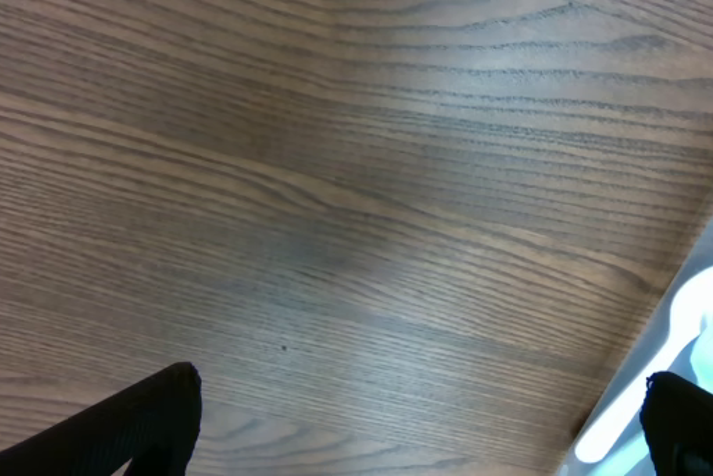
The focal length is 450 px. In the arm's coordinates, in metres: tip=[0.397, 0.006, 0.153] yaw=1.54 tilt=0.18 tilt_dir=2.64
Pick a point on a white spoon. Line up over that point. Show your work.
White spoon: at (703, 297)
Where the gripper would land: (400, 204)
Gap right in the image ≈ 0.181 m
Gap up in the image ≈ -0.056 m
Image right, in the arm's axes = (cos(yaw), sin(yaw)) = (cos(1.54), sin(1.54)) = (0.031, 1.000)
Image up, in the arm's axes = (-sin(yaw), cos(yaw)) = (-1.000, 0.031)
Move = gap right * image right + gap up * image up = 0.181 * (0.031, 1.000) + (-0.056) * (-1.000, 0.031) = (0.062, 0.179) m
New position = tip + move = (0.397, 0.006) + (0.062, 0.179) = (0.459, 0.185) m
Length of the move = sqrt(0.062^2 + 0.179^2) = 0.189 m
Already lined up (within 0.02 m)? 0.189 >= 0.02, so no
